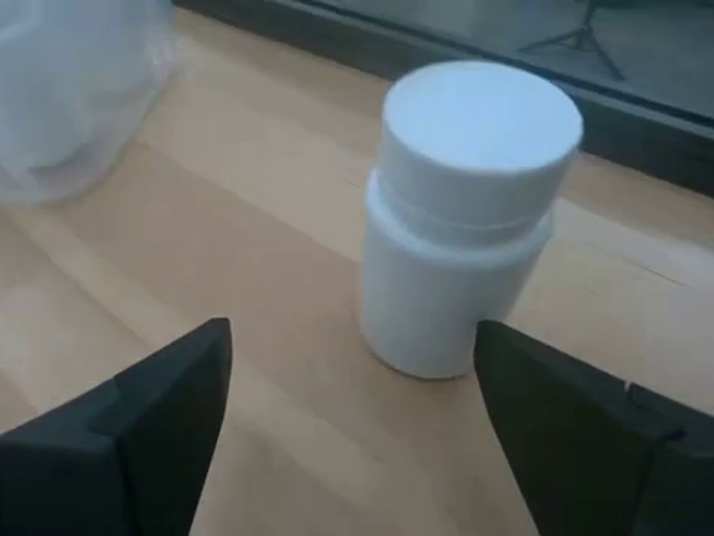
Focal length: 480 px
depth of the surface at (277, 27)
25.3cm

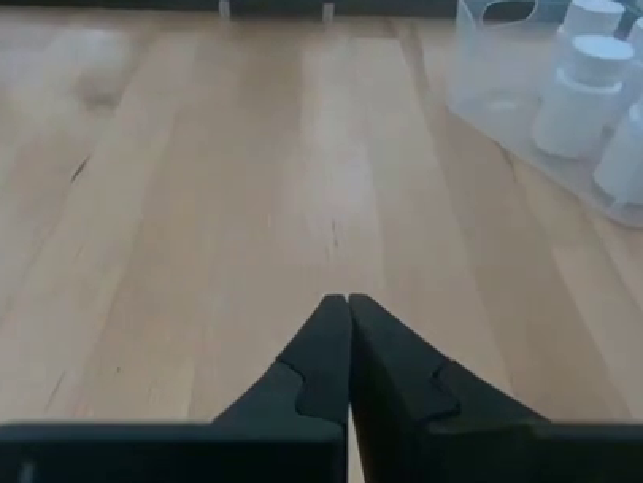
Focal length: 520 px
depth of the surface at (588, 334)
25.8cm

